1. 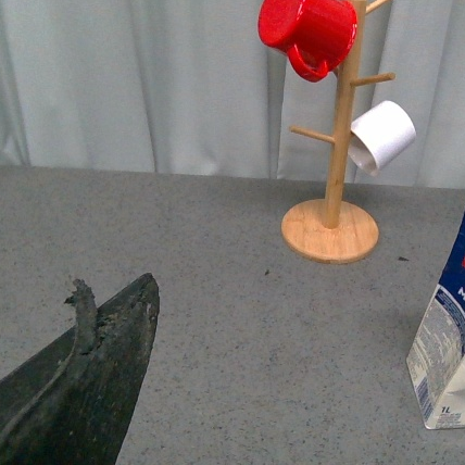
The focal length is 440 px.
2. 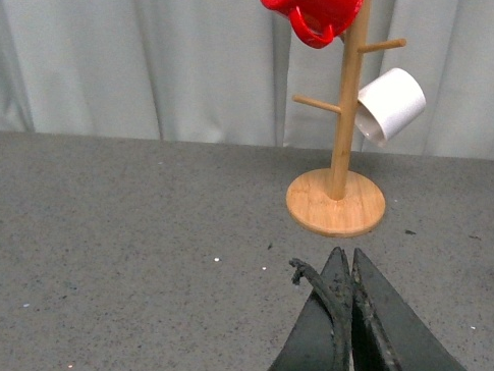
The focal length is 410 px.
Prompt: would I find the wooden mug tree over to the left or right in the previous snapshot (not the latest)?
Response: Right

